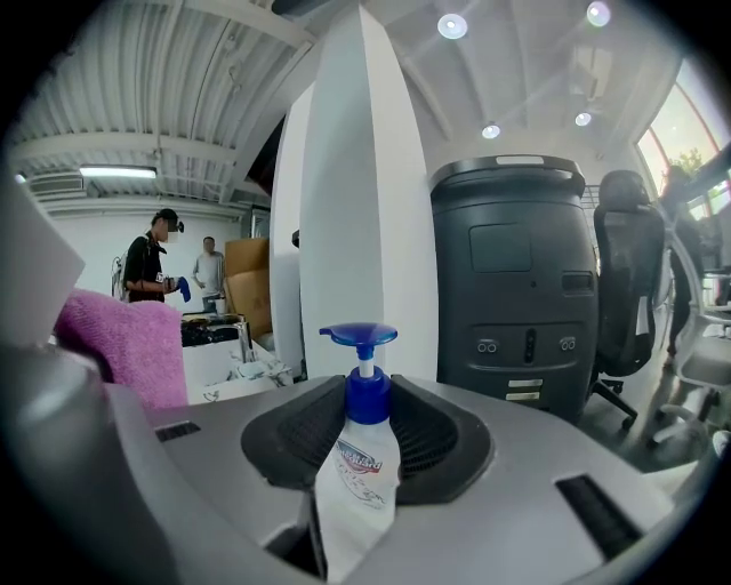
Is there a white pillar in this image? Answer yes or no.
Answer:
Yes.
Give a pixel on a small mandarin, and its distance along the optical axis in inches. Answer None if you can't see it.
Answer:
None
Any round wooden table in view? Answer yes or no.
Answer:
No.
Does the dark cabinet fall at a range of less than 8 inches from the camera? Answer yes or no. Answer None if you can't see it.
Answer:
No.
